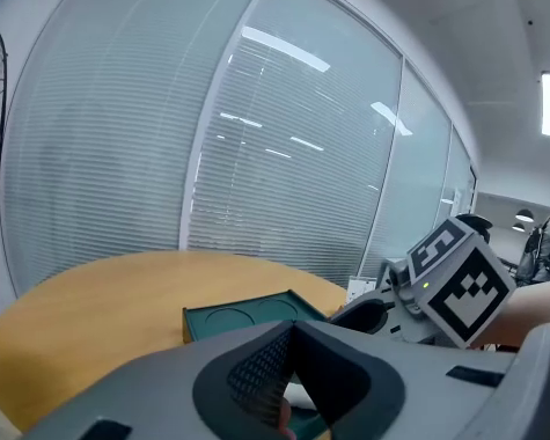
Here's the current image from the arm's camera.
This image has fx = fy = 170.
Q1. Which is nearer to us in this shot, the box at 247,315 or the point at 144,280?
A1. box at 247,315

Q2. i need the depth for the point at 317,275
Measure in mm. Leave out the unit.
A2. 1013

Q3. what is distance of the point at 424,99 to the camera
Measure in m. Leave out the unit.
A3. 1.092

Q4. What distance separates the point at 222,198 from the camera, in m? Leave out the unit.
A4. 0.738

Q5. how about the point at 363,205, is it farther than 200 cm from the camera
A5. Nope

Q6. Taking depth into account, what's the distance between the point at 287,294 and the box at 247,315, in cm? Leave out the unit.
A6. 12.8

